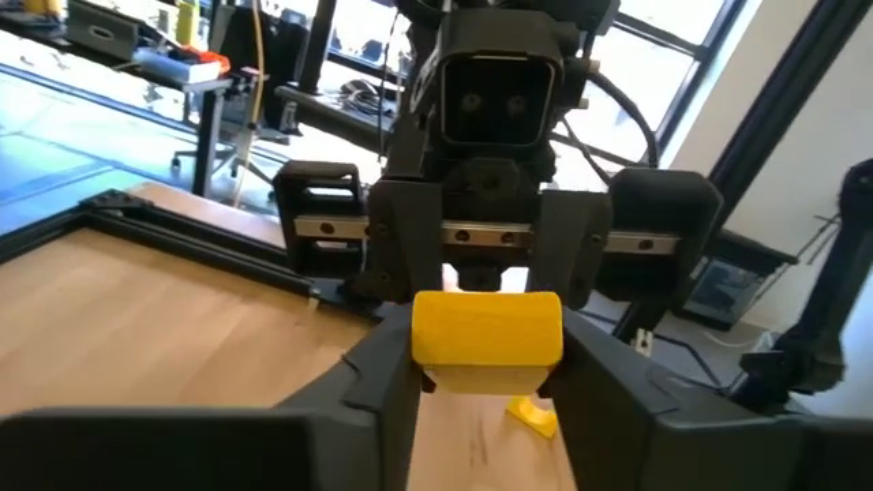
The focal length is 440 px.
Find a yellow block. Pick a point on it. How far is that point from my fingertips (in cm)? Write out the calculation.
Where the fingertips would meet: at (481, 327), depth ≈ 11.0 cm
Yellow block: at (486, 334), depth ≈ 8.6 cm
Forward = object depth - fingertip depth = 8.6 - 11.0 = -2.4 cm
Right of the fingertips ≈ -0.1 cm
Down from the fingertips ≈ -0.3 cm
Total distance = sqrt(forward^2 + right^2 + down^2) = sqrt((-2.4)^2 + (-0.1)^2 + (-0.3)^2) = 2.4 cm
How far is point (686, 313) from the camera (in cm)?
350.7
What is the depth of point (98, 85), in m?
3.103
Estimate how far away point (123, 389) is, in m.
0.390
